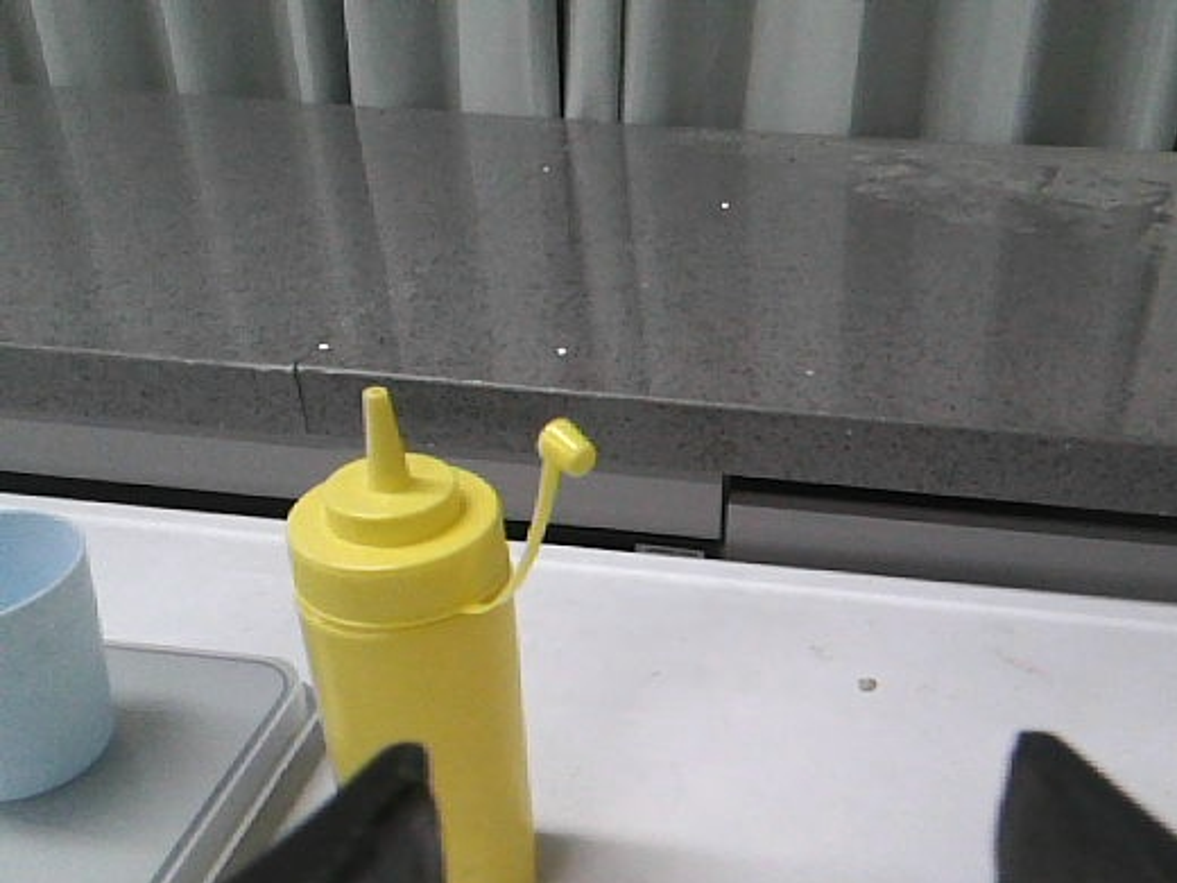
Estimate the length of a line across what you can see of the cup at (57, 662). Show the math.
Real size ≈ 9.3 cm
Opposite edges: (57, 517), (57, 784)
Size in the image = 784 − 517 = 267 px
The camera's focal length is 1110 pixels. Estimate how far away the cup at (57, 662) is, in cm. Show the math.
Distance from the camera = focal length × real size ÷ size in the image = 1110 × 9.3 ÷ 267 = 38.7 cm
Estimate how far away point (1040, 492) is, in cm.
54.9
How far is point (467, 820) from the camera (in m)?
0.358
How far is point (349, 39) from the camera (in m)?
1.114
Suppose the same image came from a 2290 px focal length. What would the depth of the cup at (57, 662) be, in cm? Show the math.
Distance from the camera = focal length × real size ÷ size in the image = 2290 × 9.3 ÷ 267 = 79.8 cm
